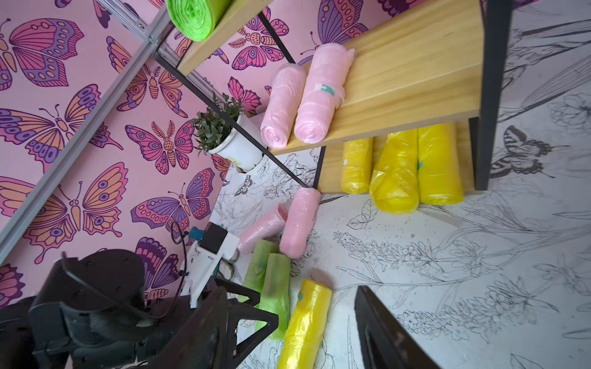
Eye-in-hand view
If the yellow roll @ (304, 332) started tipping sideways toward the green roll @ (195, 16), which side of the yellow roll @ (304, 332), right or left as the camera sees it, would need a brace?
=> left
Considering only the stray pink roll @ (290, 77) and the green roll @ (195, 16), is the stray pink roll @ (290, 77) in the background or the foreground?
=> the background
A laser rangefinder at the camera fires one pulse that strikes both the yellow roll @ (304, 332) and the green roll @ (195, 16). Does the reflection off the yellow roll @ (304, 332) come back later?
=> yes
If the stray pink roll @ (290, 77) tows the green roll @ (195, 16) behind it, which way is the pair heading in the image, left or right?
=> right
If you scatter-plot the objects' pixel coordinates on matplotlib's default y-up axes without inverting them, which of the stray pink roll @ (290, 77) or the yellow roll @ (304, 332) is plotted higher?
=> the yellow roll
